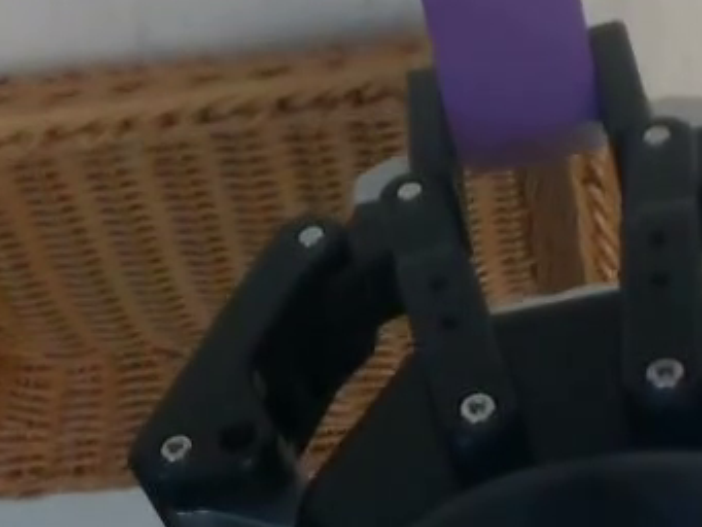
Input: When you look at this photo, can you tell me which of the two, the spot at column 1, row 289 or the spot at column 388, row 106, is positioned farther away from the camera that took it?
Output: spot at column 1, row 289
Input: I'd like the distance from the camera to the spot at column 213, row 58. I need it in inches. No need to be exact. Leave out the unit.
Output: 17
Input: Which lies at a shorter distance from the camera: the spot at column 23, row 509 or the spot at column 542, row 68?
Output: spot at column 542, row 68
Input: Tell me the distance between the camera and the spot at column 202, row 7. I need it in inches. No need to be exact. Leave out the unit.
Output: 17
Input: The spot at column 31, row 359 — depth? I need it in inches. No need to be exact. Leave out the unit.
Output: 21
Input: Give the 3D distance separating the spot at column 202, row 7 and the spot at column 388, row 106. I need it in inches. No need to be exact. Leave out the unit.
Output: 4
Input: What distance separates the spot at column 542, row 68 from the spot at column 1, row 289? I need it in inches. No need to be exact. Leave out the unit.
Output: 14
